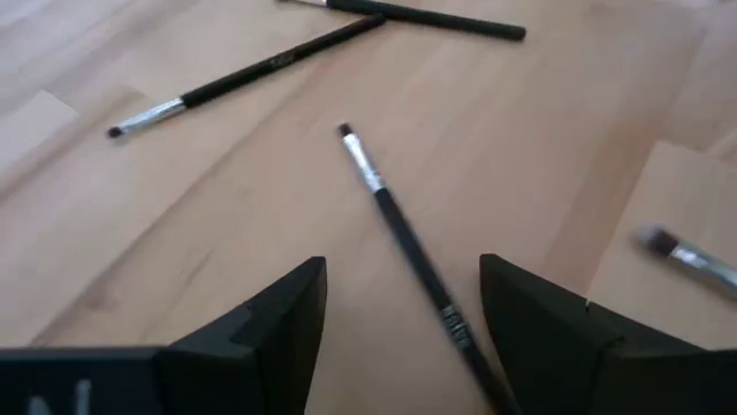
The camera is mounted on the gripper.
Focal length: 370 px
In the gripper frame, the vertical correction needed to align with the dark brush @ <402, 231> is 1.1 cm up.
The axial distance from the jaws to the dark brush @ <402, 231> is 0.8 cm.
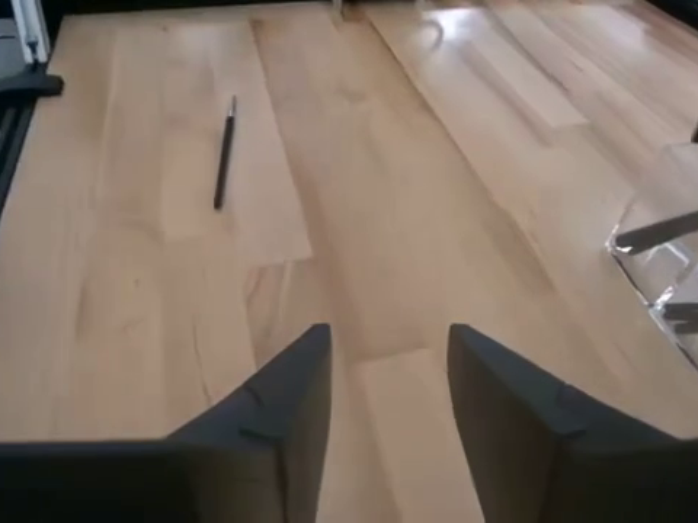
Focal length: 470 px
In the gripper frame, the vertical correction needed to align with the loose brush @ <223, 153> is 0.9 cm up.
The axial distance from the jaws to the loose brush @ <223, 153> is 27.3 cm.
